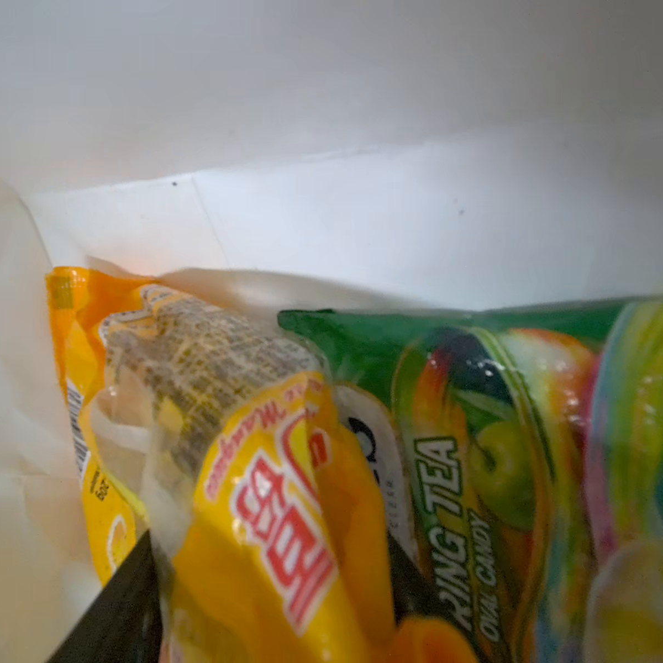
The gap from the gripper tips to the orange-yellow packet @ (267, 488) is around 37 millimetres.
